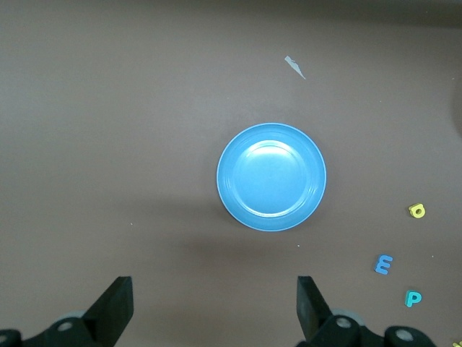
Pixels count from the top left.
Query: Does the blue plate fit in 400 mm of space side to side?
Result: yes
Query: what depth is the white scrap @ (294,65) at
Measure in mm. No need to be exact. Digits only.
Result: 514
